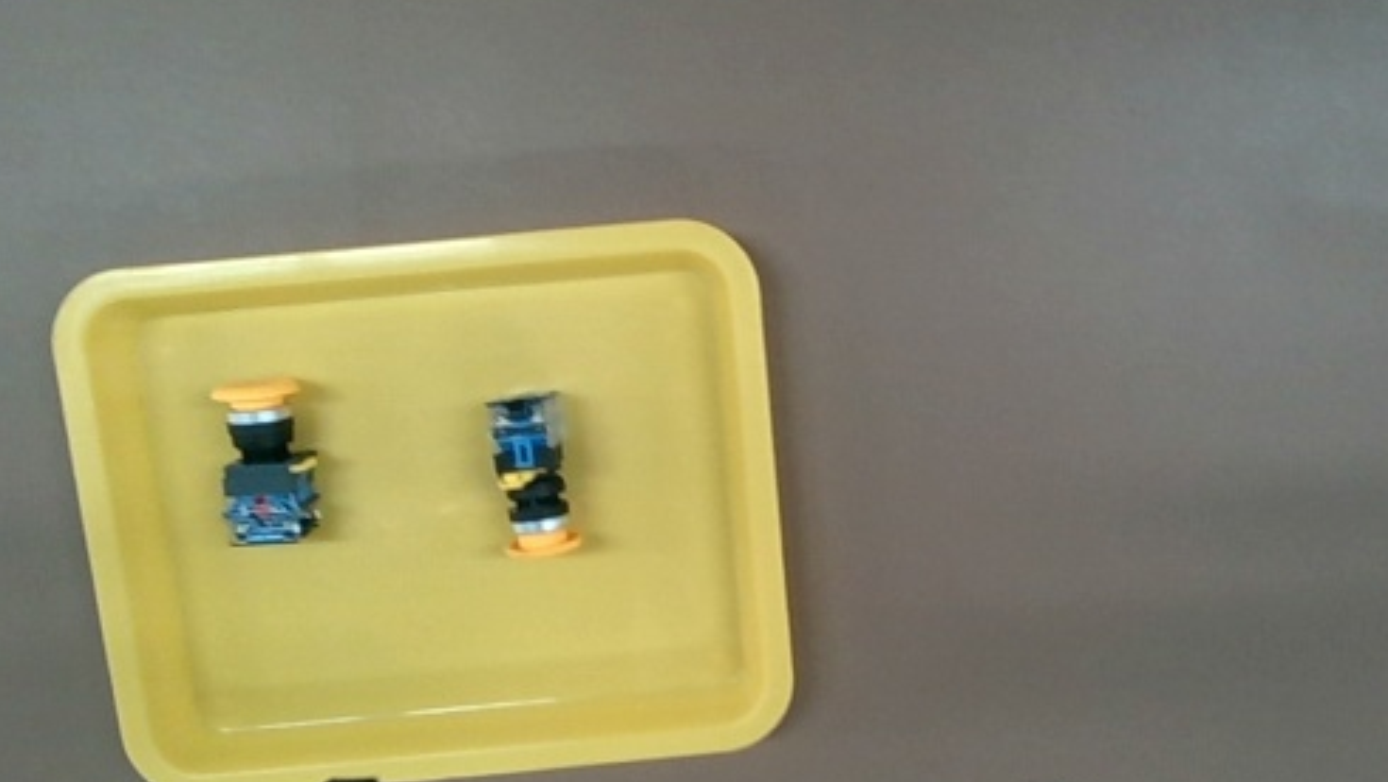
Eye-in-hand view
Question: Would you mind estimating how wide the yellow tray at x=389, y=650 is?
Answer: It's about 0.333 metres across.

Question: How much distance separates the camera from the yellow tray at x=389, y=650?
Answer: Estimated at 0.567 metres.

